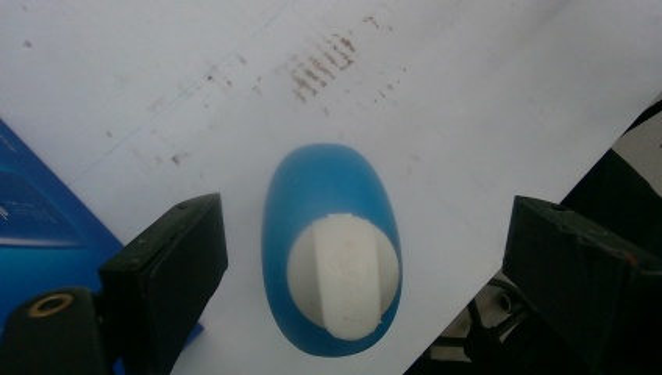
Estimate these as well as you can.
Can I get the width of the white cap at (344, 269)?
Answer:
Approx. 1.2 inches.
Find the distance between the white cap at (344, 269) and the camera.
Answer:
Approx. 3.5 inches.
